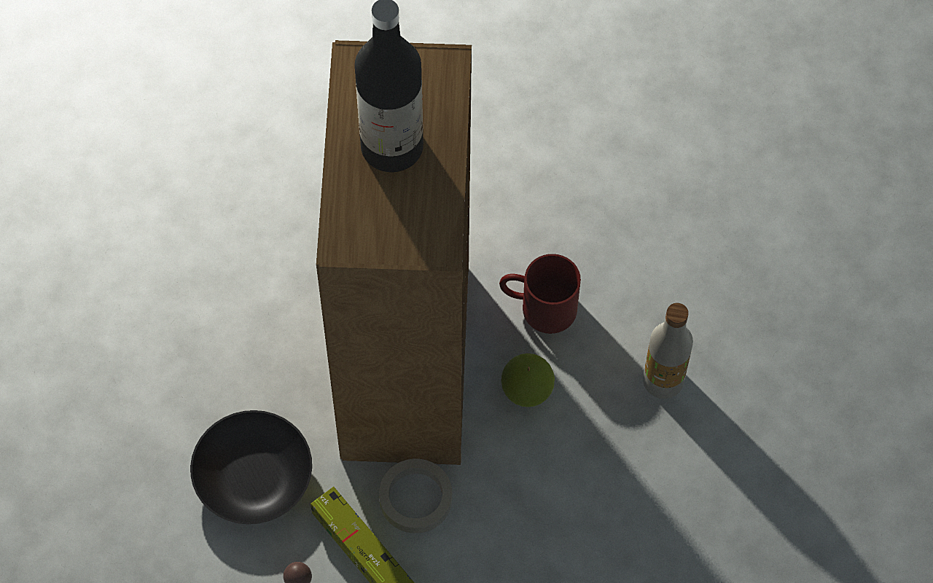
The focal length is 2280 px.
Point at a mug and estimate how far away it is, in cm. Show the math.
Pixel: (547, 292)
Edges: (530, 262), (566, 328)
Span in pixels = √((566 - 530)² + (328 - 262)²) = 75 px
True span ≈ 11.1 cm
Depth = focal length · true span / span in pixels = 2280 · 11.1 / 75 = 337.4 cm
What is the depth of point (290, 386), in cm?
330.3
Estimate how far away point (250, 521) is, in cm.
318.1
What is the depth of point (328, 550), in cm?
319.6
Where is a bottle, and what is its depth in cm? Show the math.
Pixel: (389, 94)
Edges: (357, 87), (421, 84)
Span in pixels = √((421 - 357)² + (87 - 84)²) = 64 px
True span ≈ 7.4 cm
Depth = focal length · true span / span in pixels = 2280 · 7.4 / 64 = 263.6 cm
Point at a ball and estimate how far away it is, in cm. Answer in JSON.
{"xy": [297, 573], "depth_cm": 313.9}
